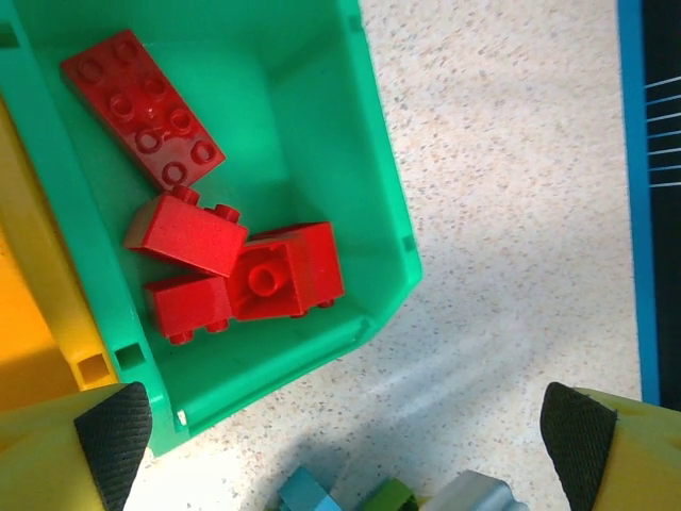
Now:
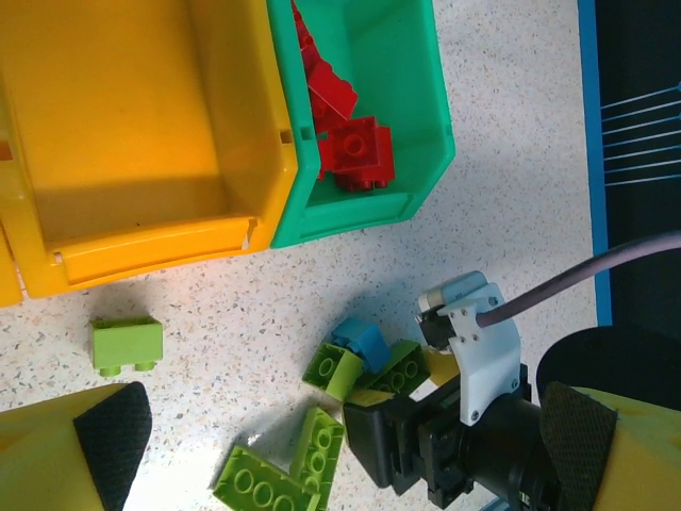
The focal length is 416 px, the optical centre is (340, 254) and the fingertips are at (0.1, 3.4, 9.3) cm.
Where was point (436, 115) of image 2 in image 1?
[388, 222]
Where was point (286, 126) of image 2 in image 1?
[92, 350]
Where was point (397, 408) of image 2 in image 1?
out of view
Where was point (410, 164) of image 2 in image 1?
[360, 280]
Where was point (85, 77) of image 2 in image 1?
out of view
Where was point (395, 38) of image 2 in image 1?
[321, 97]
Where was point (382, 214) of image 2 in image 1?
[327, 350]
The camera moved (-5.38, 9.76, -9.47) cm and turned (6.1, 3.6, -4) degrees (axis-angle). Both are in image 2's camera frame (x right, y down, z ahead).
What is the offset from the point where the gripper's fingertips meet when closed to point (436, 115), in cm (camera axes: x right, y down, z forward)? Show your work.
Match in image 1: (388, 222)
Lens distortion: small
With the camera's turn undone = (388, 222) rotated by (-6.1, -3.6, 4) degrees = (362, 269)
Shift in y = 269 - 115 = 154 px
Pixels from centre = 269 - 254 = 15 px
Depth = (focal length * move down - pixels from centre * move ahead) / shift = (416 * 9.76 - 15 * (-9.47)) / 154 = (4060.16 - (-142.05)) / 154 = 4202.21 / 154 = 27.3 cm
Right of the camera = (x - centre x) * depth / focal length = (436 - 340) * 27.3 / 416 = 6.3 cm
Down from the camera = (y - centre y) * depth / focal length = (115 - 254) * 27.3 / 416 = -9.1 cm
From the fingertips = (right, down, depth) - fingertips = (6.3, -9.1, 27.3) - (0.1, 3.4, 9.3) = (6.2, -12.5, 18.0) cm
Would closing now pinch that exact spot? no
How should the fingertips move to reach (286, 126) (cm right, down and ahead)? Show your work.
Match in image 1: (92, 350)
Lens distortion: small
With the camera's turn undone = (92, 350) rotated by (-6.1, -3.6, 4) degrees = (39, 383)
Shift in y = 383 - 126 = 257 px
Pixels from centre = 383 - 254 = 129 px
Depth = (focal length * move down - pixels from centre * move ahead) / shift = (416 * 9.76 - 129 * (-9.47)) / 257 = (4060.16 - (-1221.63)) / 257 = 5281.79 / 257 = 20.6 cm
Right of the camera = (x - centre x) * depth / focal length = (286 - 340) * 20.6 / 416 = -2.7 cm
Down from the camera = (y - centre y) * depth / focal length = (126 - 254) * 20.6 / 416 = -6.3 cm
From the fingertips = (right, down, depth) - fingertips = (-2.7, -6.3, 20.6) - (0.1, 3.4, 9.3) = (-2.8, -9.7, 11.3) cm
Would closing now pinch that exact spot? no
